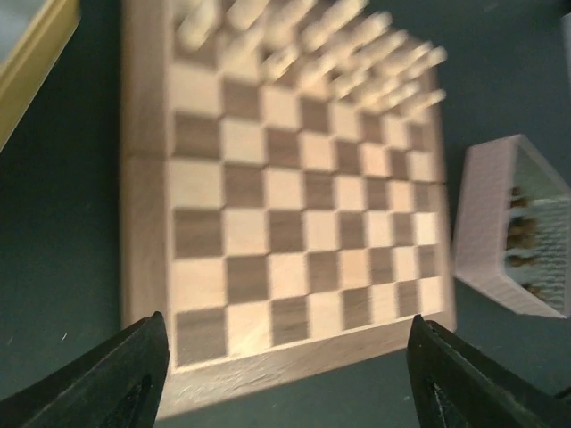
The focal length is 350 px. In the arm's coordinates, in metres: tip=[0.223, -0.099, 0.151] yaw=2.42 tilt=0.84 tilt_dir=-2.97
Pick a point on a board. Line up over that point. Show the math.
Board: at (284, 204)
Going straight down, the gripper lands at: (167, 306)
Error right in the image ~ 0.074 m
Error up in the image ~ 0.065 m
Image right, in the arm's axes = (cos(yaw), sin(yaw)) = (cos(2.42), sin(2.42)) = (-0.751, 0.661)
Image up, in the arm's axes = (-sin(yaw), cos(yaw)) = (-0.661, -0.751)
Move = error right * image right + error up * image up = 0.074 * (-0.751, 0.661) + 0.065 * (-0.661, -0.751) = (-0.099, 0.000) m
New position = tip + move = (0.223, -0.099) + (-0.099, 0.000) = (0.124, -0.099) m
Length of the move = sqrt((-0.099)**2 + 0.000**2) = 0.099 m
Lined up already (within 0.02 m)? 0.099 >= 0.02, so no
